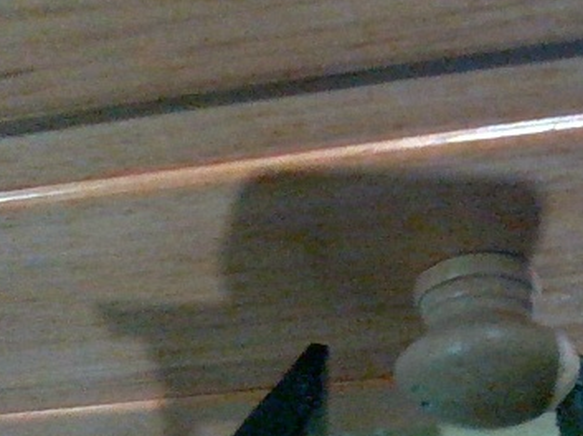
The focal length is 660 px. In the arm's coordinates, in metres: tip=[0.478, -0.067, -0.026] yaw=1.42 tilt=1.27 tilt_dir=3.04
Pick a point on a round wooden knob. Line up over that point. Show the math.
Round wooden knob: at (484, 355)
Spot straight below the gripper: (433, 371)
Gap right in the picture ≈ 0.007 m
Gap up in the picture ≈ -0.010 m (measured parallel to the ground, though from here the point appears above the landing spot)
Picture right, in the arm's axes = (cos(yaw), sin(yaw)) = (cos(1.42), sin(1.42)) = (0.150, 0.989)
Picture up, in the arm's axes = (-sin(yaw), cos(yaw)) = (-0.989, 0.150)
Move = gap right × picture right + gap up × picture up = 0.007 × (0.150, 0.989) + (-0.010) × (-0.989, 0.150) = (0.011, 0.005) m
New position = tip + move = (0.478, -0.067) + (0.011, 0.005) = (0.489, -0.062) m
Length of the move = √(0.011² + 0.005²) = 0.012 m
Lined up before moving (within 0.02 m)? 0.012 < 0.02, so yes
